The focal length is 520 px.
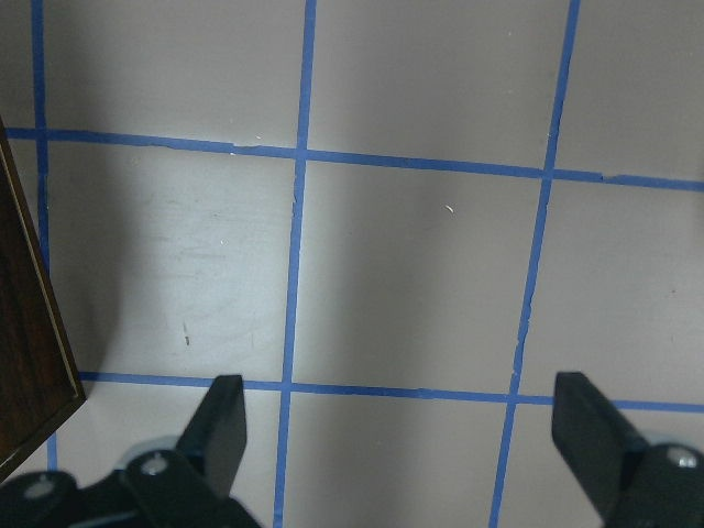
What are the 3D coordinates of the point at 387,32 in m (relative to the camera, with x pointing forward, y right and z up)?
(0.456, 0.024, 0.204)

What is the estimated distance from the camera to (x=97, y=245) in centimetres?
48.3

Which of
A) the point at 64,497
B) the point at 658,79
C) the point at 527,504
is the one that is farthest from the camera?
the point at 527,504

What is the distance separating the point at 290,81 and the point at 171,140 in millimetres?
121

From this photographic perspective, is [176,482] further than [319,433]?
No

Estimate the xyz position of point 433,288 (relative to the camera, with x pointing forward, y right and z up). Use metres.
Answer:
(0.509, 0.072, -0.026)

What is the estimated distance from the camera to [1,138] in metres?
0.453

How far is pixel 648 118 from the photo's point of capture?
489 millimetres

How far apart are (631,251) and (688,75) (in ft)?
0.565

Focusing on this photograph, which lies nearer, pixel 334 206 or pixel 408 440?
pixel 334 206

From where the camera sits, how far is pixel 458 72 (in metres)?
0.466

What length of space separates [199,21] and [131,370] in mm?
334

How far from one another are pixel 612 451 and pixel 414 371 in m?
0.423

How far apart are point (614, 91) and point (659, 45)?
0.057 m

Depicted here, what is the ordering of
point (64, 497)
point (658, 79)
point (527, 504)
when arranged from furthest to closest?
point (527, 504), point (658, 79), point (64, 497)

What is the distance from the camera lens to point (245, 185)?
476mm

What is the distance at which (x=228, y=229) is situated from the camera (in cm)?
48.4

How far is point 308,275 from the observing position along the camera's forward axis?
498 mm

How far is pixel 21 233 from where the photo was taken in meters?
0.460

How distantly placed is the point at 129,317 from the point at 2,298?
0.106m

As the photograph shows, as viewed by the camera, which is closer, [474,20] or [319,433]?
[474,20]

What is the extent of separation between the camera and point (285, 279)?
1.630 feet

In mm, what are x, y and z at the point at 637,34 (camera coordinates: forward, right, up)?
(472, 255, 210)
